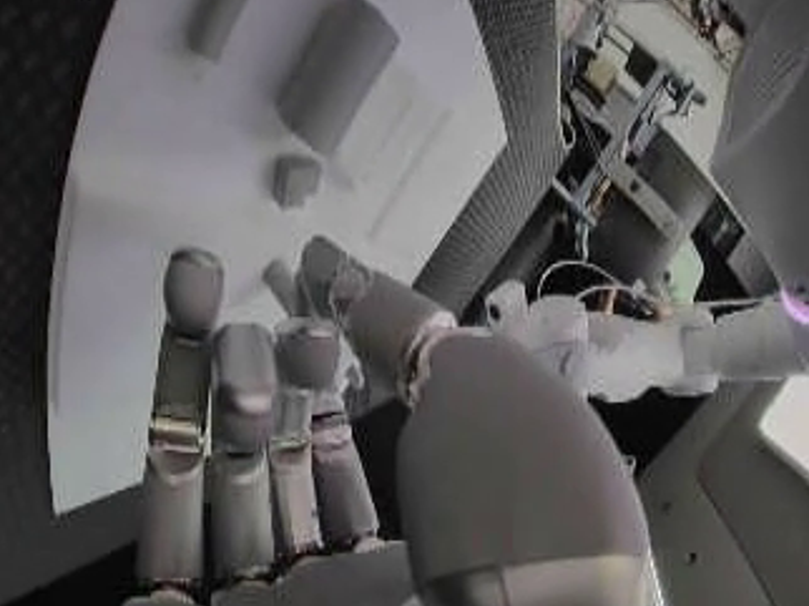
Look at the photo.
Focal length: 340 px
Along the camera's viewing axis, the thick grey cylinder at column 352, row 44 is 4.7 inches out.
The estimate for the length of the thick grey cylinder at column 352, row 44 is 2.1 inches.
